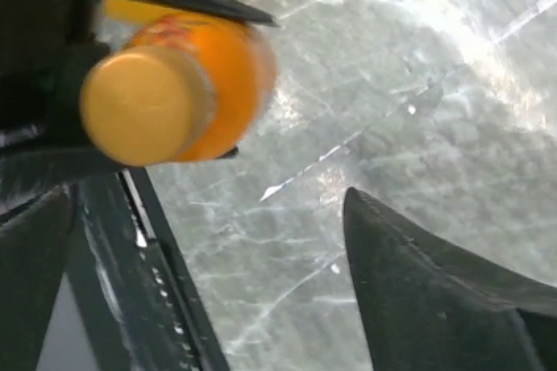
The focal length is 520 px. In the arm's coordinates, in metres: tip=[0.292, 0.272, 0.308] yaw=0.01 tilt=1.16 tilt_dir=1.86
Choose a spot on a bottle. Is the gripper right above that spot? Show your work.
Bottle: at (185, 88)
Spot straight below the gripper: (423, 228)
Error right in the picture ≈ -0.010 m
Error up in the picture ≈ 0.036 m
Picture right, in the arm's axes = (cos(yaw), sin(yaw)) = (cos(0.01), sin(0.01)) = (1.000, 0.010)
Picture up, in the arm's axes = (-sin(yaw), cos(yaw)) = (-0.010, 1.000)
Move = error right × picture right + error up × picture up = -0.010 × (1.000, 0.010) + 0.036 × (-0.010, 1.000) = (-0.010, 0.036) m
New position = tip + move = (0.292, 0.272) + (-0.010, 0.036) = (0.282, 0.308) m
Length of the move = √((-0.010)² + 0.036²) = 0.037 m
Lined up (within 0.02 m)? 0.037 ≥ 0.02, so no
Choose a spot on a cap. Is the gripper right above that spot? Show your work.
Cap: at (148, 100)
Spot straight below the gripper: (423, 228)
Error right in the picture ≈ -0.022 m
Error up in the picture ≈ 0.033 m
Picture right, in the arm's axes = (cos(yaw), sin(yaw)) = (cos(0.01), sin(0.01)) = (1.000, 0.010)
Picture up, in the arm's axes = (-sin(yaw), cos(yaw)) = (-0.010, 1.000)
Move = error right × picture right + error up × picture up = -0.022 × (1.000, 0.010) + 0.033 × (-0.010, 1.000) = (-0.022, 0.033) m
New position = tip + move = (0.292, 0.272) + (-0.022, 0.033) = (0.270, 0.305) m
Length of the move = √((-0.022)² + 0.033²) = 0.040 m
Lined up (within 0.02 m)? 0.040 ≥ 0.02, so no
